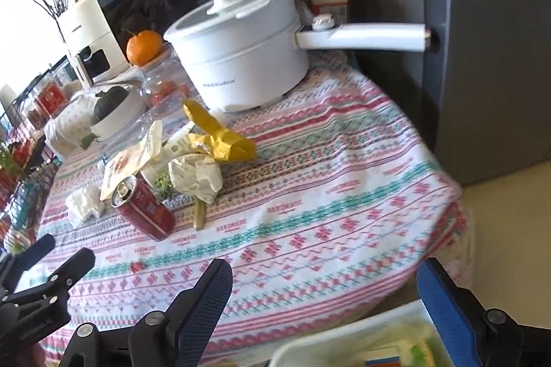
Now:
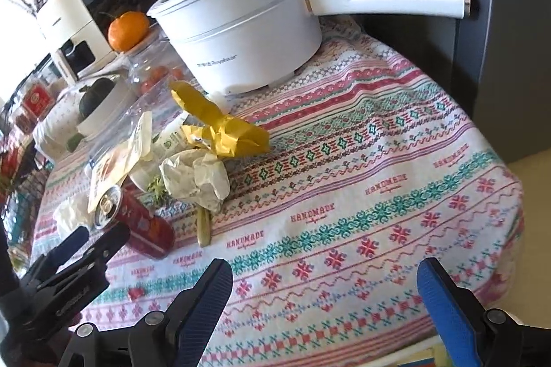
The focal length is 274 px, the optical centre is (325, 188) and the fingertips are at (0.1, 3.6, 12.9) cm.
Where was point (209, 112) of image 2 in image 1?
[210, 124]
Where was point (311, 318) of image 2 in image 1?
[275, 285]
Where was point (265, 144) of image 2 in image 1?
[252, 153]
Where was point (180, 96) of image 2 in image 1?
[189, 110]
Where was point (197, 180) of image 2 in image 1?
[198, 177]
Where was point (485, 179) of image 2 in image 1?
[422, 183]
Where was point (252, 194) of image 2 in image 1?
[240, 191]
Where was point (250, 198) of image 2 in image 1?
[238, 194]
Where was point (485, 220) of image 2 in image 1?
[417, 215]
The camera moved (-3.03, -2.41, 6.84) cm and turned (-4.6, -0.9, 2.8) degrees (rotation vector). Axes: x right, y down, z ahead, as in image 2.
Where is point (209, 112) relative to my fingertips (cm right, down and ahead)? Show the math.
In image 1: (210, 124)
Lens distortion: too large to triangulate
Estimated depth ≈ 23.0 cm
Right of the camera ≈ -10.8 cm
Down from the camera ≈ -7.0 cm
Offset = (right, down, depth) - fingertips = (-10.8, -7.0, 23.0) - (0.1, 3.6, 12.9) = (-10.9, -10.6, 10.1) cm
If I closed now, would that point be between the fingertips? no
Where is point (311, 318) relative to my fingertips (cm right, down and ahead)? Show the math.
In image 1: (275, 285)
Lens distortion: too large to triangulate
Estimated depth ≈ 19.5 cm
Right of the camera ≈ -1.2 cm
Down from the camera ≈ 10.1 cm
Offset = (right, down, depth) - fingertips = (-1.2, 10.1, 19.5) - (0.1, 3.6, 12.9) = (-1.3, 6.5, 6.6) cm
If I closed now, would that point be between the fingertips? no
